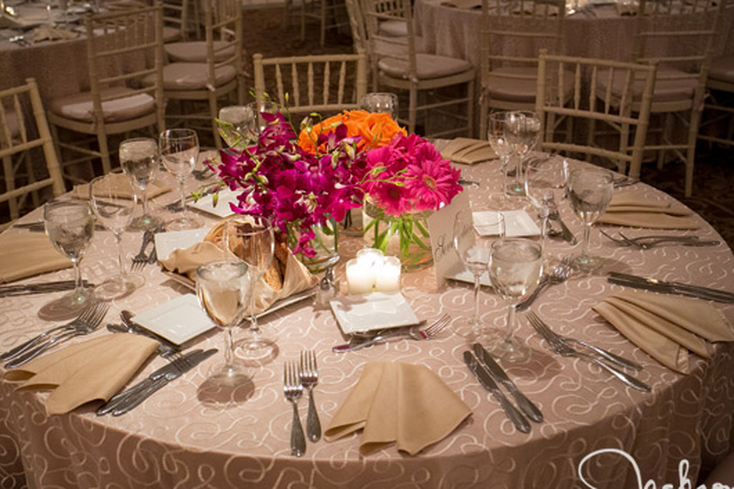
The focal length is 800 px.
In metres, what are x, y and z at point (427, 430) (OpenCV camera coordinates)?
(0.09, 0.28, 1.19)

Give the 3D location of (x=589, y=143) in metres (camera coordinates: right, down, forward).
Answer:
(1.15, -0.52, 4.15)

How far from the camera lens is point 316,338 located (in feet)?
4.69

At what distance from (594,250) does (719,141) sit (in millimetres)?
2931

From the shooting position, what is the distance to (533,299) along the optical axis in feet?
5.09

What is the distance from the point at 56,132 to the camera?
4011 millimetres

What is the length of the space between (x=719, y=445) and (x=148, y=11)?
10.4 feet

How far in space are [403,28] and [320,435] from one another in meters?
4.42

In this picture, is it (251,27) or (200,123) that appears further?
(251,27)

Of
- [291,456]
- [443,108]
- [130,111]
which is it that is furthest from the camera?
[443,108]

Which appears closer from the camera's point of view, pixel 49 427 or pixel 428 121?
pixel 49 427

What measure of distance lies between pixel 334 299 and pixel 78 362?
0.48 m

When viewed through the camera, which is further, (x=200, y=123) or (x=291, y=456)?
(x=200, y=123)

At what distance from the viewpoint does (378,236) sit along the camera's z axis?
64.9 inches

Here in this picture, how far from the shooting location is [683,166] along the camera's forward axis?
14.8 ft

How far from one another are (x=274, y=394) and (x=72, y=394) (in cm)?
32

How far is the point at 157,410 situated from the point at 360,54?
1750mm

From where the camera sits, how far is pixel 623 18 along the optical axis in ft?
13.3

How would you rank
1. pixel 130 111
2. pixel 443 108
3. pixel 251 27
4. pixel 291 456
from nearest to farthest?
pixel 291 456, pixel 130 111, pixel 443 108, pixel 251 27

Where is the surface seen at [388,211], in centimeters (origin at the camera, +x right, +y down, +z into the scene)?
(4, -6, 154)

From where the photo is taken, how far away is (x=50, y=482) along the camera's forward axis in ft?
4.39

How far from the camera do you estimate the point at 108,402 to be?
4.10 ft

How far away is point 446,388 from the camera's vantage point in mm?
1264
